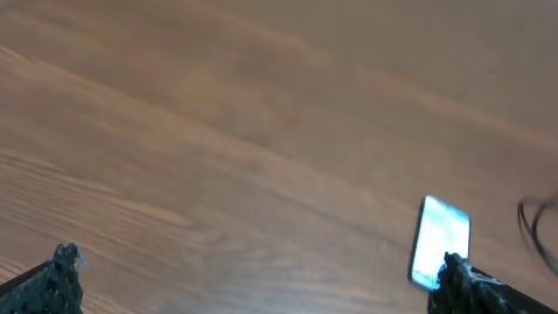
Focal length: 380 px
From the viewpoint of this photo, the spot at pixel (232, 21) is 0.81 meters away.
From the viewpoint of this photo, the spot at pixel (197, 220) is 0.47 meters away.
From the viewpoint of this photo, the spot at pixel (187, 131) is 0.56 meters away.
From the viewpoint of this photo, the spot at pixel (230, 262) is 0.44 meters away.
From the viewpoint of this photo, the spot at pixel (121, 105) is 0.55 meters away.
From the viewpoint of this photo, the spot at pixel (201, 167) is 0.52 meters away.
